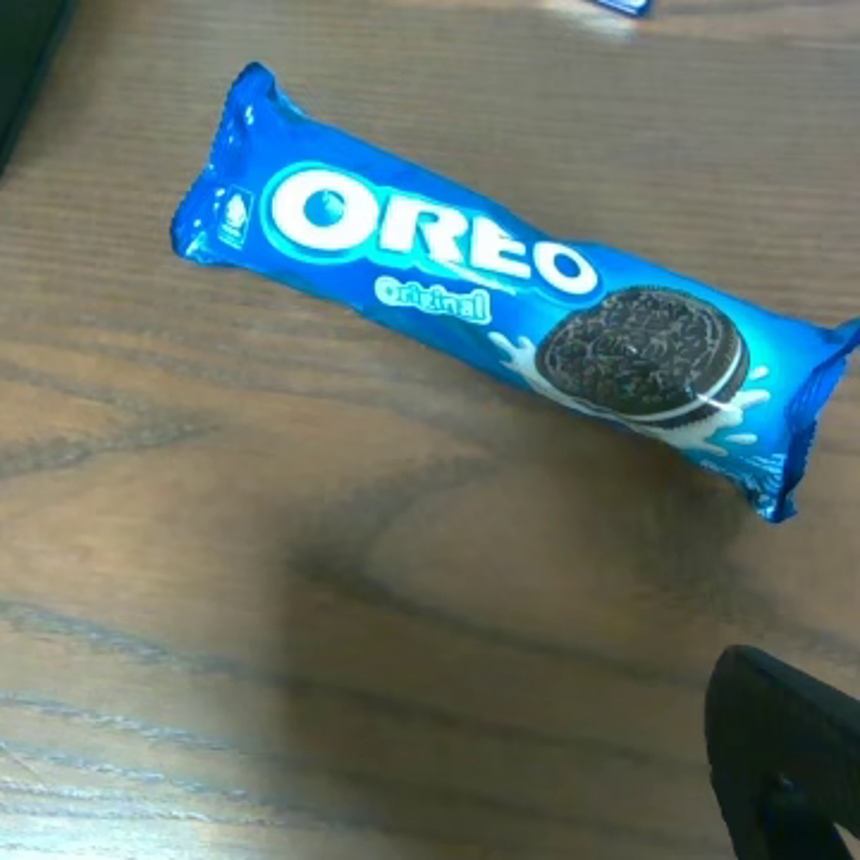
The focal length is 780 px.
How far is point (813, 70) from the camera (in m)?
0.276
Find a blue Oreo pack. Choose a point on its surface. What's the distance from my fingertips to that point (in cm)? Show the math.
Where the fingertips would meet: pixel (316, 711), depth ≈ 9.5 cm
Blue Oreo pack: pixel (603, 333), depth ≈ 18.8 cm
Ahead = object depth - fingertip depth = 18.8 - 9.5 = 9.3 cm
Right of the fingertips ≈ 6.9 cm
Down from the fingertips ≈ -5.8 cm
Distance = √(ahead² + right² + down²) = √(9.3² + 6.9² + (-5.8)²) = 13.0 cm
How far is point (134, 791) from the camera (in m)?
0.184
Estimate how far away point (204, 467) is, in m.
0.217
